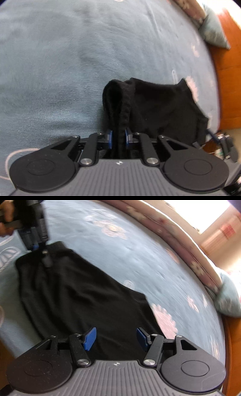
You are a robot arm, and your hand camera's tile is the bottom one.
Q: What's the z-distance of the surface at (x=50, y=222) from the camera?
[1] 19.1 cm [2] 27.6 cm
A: [2]
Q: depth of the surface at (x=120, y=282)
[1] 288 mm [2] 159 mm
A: [1]
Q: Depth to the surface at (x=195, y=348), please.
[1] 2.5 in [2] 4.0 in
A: [1]
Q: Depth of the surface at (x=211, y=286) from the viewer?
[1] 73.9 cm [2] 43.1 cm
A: [1]
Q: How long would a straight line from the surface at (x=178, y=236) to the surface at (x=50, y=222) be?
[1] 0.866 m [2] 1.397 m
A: [1]
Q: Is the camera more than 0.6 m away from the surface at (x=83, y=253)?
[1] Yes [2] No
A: [2]
